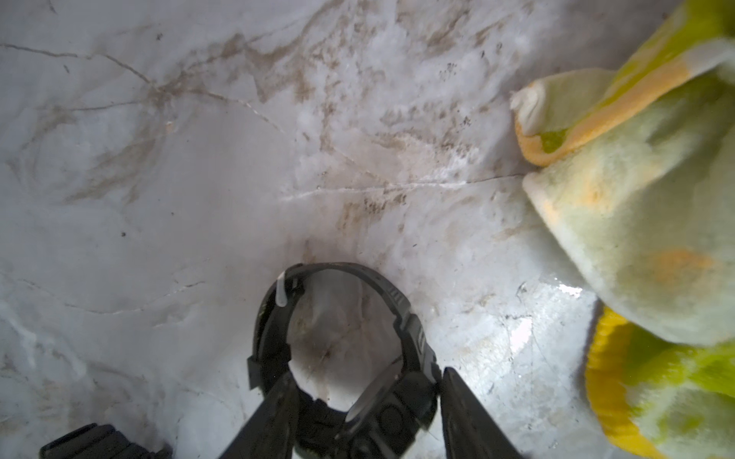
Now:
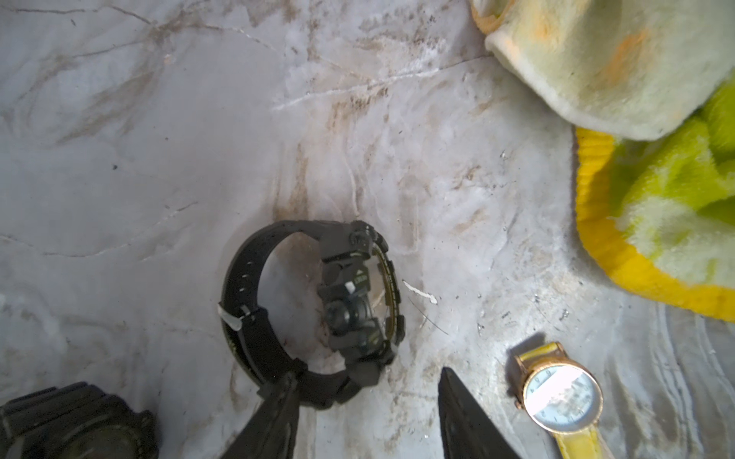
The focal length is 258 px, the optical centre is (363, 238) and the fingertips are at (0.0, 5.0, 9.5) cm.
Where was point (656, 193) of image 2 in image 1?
[676, 383]
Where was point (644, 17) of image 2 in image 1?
[714, 243]
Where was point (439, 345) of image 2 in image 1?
[429, 448]
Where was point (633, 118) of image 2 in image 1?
[670, 330]
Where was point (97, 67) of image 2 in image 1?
[97, 125]
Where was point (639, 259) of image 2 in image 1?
[640, 438]
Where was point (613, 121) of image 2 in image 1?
[648, 323]
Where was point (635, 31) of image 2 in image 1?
[699, 253]
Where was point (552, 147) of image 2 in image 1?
[577, 287]
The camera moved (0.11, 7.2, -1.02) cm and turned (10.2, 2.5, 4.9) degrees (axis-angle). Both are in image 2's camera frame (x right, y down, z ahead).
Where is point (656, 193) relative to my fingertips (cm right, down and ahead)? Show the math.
Same point in image 1: (676, 383)
Lens distortion: small
With the camera's turn undone = (676, 383) rotated by (-10.2, -2.5, -4.9) degrees = (696, 410)
Disparity in y = 410 - 193 = 217 px
Pixels from centre = 410 - 238 = 172 px
Depth = (focal length * move down - pixels from centre * move ahead) / disparity = (258 * 7.2 - 172 * (-1.02)) / 217 = (1857.6 - (-175.44)) / 217 = 2033.04 / 217 = 9.4 cm
Right of the camera = (x - centre x) * depth / focal length = (656 - 363) * 9.4 / 258 = 10.7 cm
Down from the camera = (y - centre y) * depth / focal length = (193 - 238) * 9.4 / 258 = -1.6 cm
Offset = (right, down, depth) - fingertips = (10.7, -1.6, 9.4) - (0.0, 5.0, 9.5) = (10.7, -6.6, -0.1) cm
Between the fingers? no
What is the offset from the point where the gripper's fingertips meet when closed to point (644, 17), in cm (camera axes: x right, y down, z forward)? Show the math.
Same point in image 1: (714, 243)
Lens distortion: small
With the camera's turn undone = (714, 243) rotated by (-10.2, -2.5, -4.9) degrees = (688, 259)
Disparity in y = 259 - 17 = 242 px
Pixels from centre = 259 - 238 = 21 px
Depth = (focal length * move down - pixels from centre * move ahead) / disparity = (258 * 7.2 - 21 * (-1.02)) / 242 = (1857.6 - (-21.42)) / 242 = 1879.02 / 242 = 7.8 cm
Right of the camera ≈ 8.5 cm
Down from the camera ≈ -6.2 cm
Offset = (right, down, depth) - fingertips = (8.5, -6.2, 7.8) - (0.0, 5.0, 9.5) = (8.5, -11.2, -1.7) cm
Between the fingers? no
